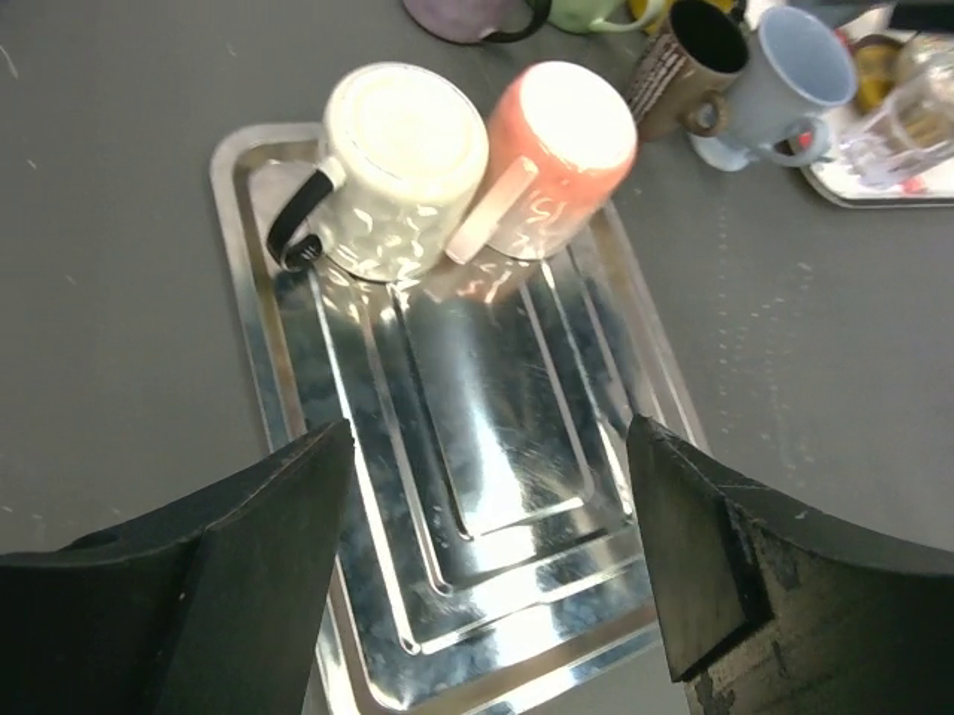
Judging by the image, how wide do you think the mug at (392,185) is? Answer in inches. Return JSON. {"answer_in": 3.0}
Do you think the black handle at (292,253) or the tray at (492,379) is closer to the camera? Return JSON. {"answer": "black handle"}
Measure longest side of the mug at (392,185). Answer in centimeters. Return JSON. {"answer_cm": 11.5}
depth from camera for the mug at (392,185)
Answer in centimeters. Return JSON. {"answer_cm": 26.8}
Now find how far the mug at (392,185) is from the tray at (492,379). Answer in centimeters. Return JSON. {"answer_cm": 13.3}
